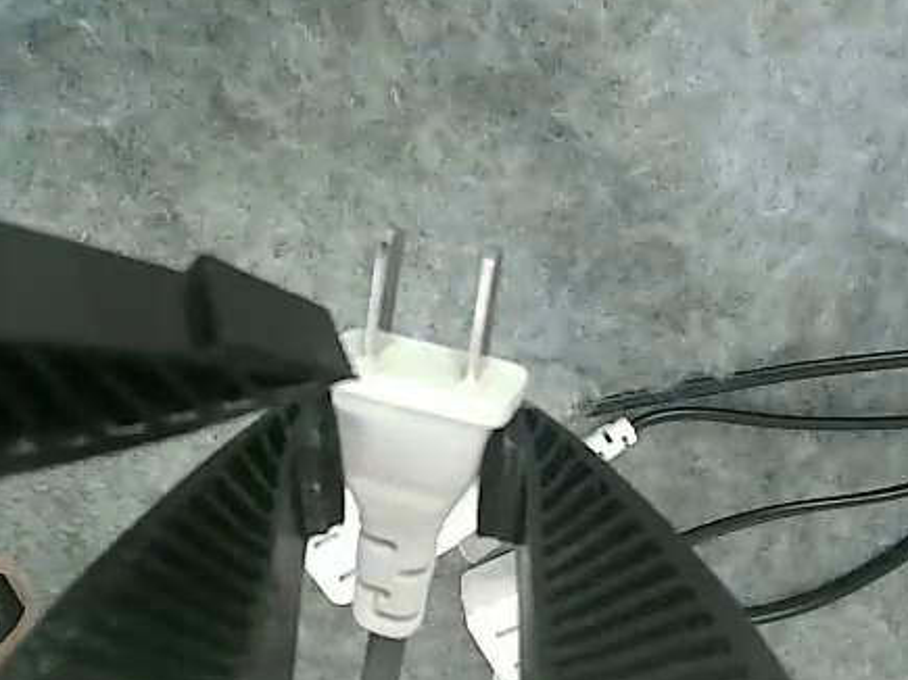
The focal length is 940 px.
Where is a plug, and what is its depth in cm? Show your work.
Location: (420, 409)
Endpoints: (336, 423), (483, 452)
Span in the image = sqrt((483 - 336)^2 + (452 - 423)^2) = 150 px
Actual span: about 1.8 cm
Depth = focal length * actual span / span in the image = 940 * 1.8 / 150 = 11.3 cm
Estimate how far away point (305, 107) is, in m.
0.207
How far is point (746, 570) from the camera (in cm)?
26.2
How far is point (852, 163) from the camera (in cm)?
22.0
